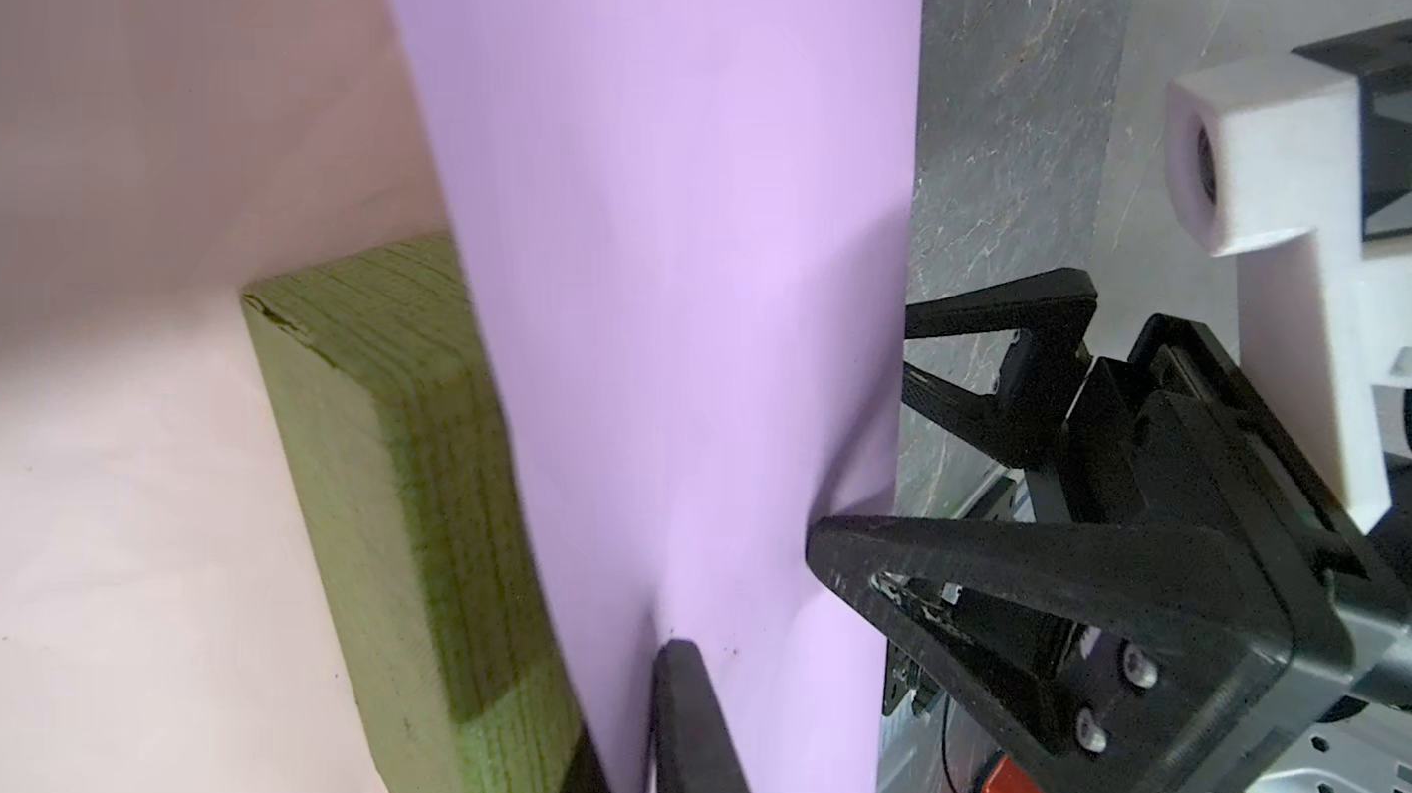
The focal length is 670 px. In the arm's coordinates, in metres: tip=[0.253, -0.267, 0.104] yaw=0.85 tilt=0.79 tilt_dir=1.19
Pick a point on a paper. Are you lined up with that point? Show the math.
Paper: pixel (41, 124)
Where the gripper would land, going straight down: (378, 470)
Offset right in the picture ≈ -0.049 m
Offset up in the picture ≈ 0.074 m
Picture right, in the arm's axes = (cos(yaw), sin(yaw)) = (cos(0.85), sin(0.85)) = (0.660, 0.751)
Picture up, in the arm's axes = (-sin(yaw), cos(yaw)) = (-0.751, 0.660)
Move = offset right * picture right + offset up * picture up = -0.049 * (0.660, 0.751) + 0.074 * (-0.751, 0.660) = (-0.088, 0.012) m
New position = tip + move = (0.253, -0.267) + (-0.088, 0.012) = (0.165, -0.255) m
Distance to move = sqrt((-0.088)^2 + 0.012^2) = 0.089 m
Lined up (within 0.02 m)? 0.089 >= 0.02, so no
